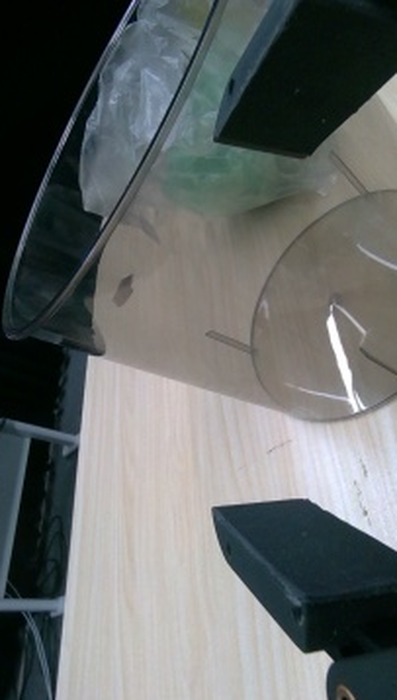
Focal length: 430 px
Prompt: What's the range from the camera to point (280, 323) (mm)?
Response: Around 144 millimeters.

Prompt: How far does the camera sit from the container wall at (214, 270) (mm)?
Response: Around 123 millimeters.

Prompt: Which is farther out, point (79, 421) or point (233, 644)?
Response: Point (79, 421).

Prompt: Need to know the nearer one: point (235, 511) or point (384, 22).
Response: Point (384, 22).

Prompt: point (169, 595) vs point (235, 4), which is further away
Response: Point (169, 595).

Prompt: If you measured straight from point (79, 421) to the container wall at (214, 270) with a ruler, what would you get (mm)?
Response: Around 2324 millimeters.

